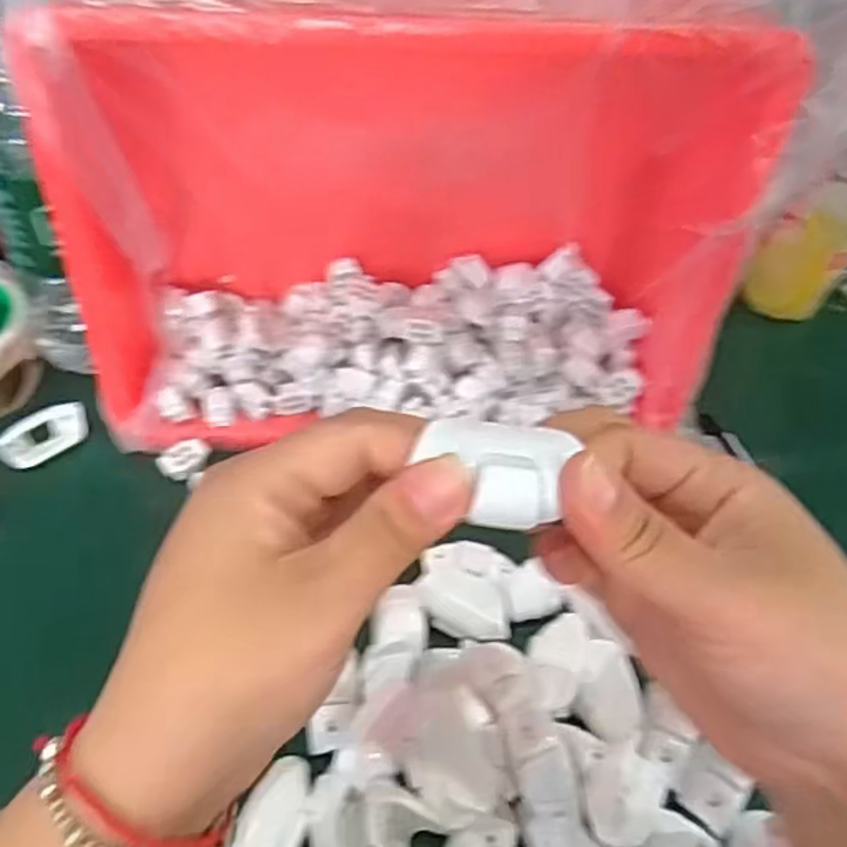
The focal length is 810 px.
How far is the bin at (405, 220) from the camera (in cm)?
44.0
